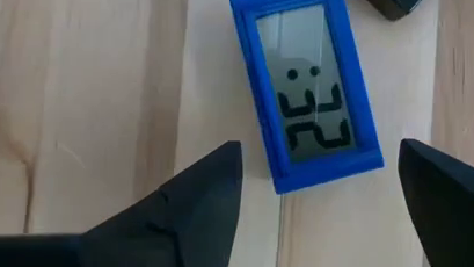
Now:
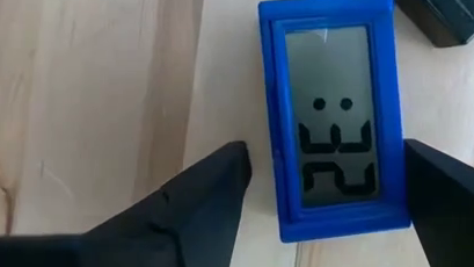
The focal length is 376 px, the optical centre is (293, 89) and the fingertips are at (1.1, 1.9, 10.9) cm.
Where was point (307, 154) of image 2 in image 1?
[288, 118]
